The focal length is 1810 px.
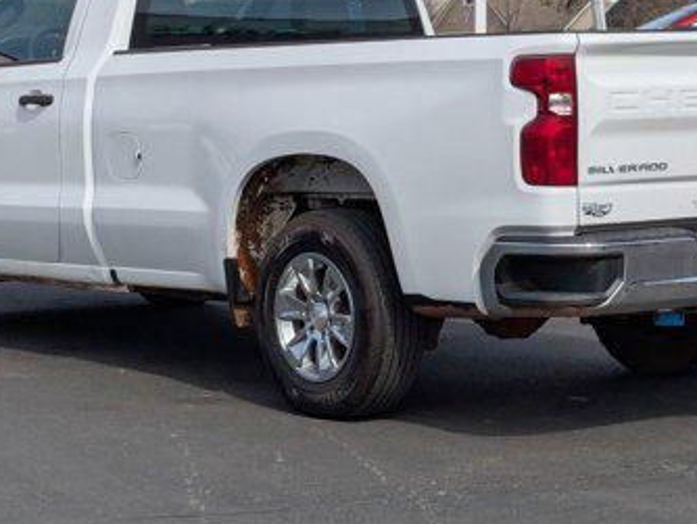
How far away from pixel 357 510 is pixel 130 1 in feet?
10.9

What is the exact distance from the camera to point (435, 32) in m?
9.25

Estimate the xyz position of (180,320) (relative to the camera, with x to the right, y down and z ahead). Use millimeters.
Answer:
(-948, 329, 10259)

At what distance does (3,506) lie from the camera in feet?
19.3

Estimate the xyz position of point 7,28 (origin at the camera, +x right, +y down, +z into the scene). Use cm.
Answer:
(-168, -115, 891)

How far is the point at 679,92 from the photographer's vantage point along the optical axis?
255 inches

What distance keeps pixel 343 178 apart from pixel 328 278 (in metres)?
0.42

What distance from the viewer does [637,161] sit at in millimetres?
6404

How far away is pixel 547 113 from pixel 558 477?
1243mm

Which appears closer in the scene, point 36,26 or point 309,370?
point 309,370

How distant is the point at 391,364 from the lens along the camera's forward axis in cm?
690

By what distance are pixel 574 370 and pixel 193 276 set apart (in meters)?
1.91

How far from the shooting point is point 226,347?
9220 mm

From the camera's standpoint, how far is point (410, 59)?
6603 mm

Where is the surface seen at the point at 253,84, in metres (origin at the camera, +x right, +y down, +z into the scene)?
(-0.38, -0.72, 7.29)

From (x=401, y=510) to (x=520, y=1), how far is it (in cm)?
5706

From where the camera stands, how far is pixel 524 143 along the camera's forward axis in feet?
20.5

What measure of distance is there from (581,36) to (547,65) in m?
0.16

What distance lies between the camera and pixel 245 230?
7.59m

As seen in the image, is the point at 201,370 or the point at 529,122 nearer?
the point at 529,122
